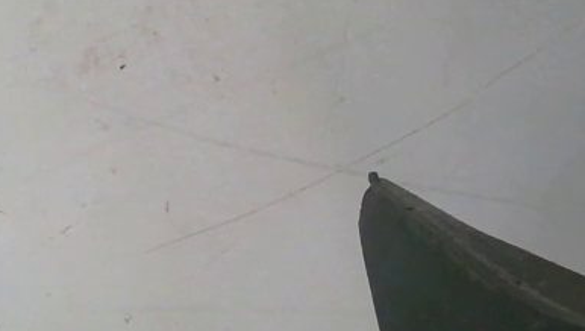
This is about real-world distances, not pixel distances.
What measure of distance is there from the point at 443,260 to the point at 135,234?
10.44 inches

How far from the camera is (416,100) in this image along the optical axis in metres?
0.37

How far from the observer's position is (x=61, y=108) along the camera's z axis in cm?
35.4

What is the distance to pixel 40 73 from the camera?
354 millimetres

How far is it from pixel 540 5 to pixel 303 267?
0.19 metres

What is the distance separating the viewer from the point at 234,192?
0.36 metres

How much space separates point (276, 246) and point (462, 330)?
0.26m

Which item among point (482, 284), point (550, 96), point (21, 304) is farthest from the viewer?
point (550, 96)

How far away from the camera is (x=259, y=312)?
1.153 ft

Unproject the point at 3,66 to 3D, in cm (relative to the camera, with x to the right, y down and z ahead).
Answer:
(-16.6, -5.7, 35.3)

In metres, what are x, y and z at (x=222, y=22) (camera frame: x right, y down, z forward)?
(-0.040, -0.081, 0.365)

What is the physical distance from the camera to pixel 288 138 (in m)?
0.36

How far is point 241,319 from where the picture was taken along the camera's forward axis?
0.35 metres

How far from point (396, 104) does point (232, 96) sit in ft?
0.29

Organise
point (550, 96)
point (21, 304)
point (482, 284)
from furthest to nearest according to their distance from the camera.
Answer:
point (550, 96), point (21, 304), point (482, 284)

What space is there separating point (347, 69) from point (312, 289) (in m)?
0.12

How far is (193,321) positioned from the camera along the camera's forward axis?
34.8 centimetres

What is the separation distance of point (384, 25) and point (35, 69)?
0.651 ft

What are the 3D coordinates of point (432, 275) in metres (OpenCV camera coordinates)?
(0.022, 0.018, 0.113)

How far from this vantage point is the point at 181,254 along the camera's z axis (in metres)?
0.35

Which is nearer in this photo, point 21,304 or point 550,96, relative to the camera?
point 21,304

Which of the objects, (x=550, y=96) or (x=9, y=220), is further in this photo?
(x=550, y=96)
